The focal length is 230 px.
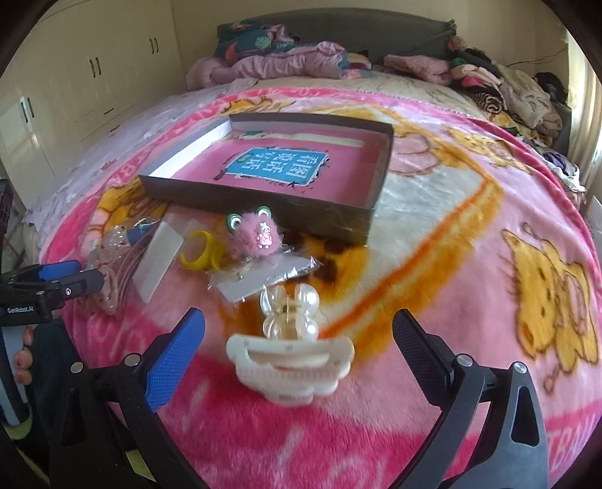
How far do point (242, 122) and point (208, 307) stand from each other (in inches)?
14.18

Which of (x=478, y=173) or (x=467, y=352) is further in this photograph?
(x=478, y=173)

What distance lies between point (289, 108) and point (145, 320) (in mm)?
526

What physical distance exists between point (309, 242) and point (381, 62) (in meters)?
1.948

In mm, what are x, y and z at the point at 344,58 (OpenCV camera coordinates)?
(239, -992, 898)

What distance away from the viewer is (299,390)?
109 mm

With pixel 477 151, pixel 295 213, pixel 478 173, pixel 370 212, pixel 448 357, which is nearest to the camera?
pixel 448 357

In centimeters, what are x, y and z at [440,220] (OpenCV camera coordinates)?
(14.1, -2.7, 20.0)

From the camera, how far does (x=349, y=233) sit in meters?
0.186

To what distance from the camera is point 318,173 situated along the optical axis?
10.48 inches

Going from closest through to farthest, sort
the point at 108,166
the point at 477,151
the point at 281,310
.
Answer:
the point at 281,310 → the point at 477,151 → the point at 108,166

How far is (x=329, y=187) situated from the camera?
0.809 feet

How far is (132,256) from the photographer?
0.181 meters

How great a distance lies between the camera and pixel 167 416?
0.117m

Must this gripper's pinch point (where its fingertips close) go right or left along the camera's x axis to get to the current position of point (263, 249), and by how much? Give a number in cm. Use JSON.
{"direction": "left", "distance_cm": 2.6}

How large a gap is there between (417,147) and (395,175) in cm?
12.0

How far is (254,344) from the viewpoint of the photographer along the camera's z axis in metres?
0.127

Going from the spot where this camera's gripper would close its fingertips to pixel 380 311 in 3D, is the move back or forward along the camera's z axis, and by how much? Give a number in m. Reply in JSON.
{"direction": "forward", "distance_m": 0.024}

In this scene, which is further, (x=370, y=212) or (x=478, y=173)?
(x=478, y=173)

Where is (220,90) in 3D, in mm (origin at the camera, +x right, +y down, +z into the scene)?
(-386, -768, 897)

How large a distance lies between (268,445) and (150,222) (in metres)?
0.229

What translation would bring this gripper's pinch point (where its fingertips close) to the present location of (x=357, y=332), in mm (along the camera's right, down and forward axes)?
(39, 22, 18)

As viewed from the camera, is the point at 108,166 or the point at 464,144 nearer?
the point at 464,144

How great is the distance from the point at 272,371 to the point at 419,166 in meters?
0.309

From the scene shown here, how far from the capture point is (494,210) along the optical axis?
208 mm

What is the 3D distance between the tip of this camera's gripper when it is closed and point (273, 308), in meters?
0.022

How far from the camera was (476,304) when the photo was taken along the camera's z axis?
0.139 m
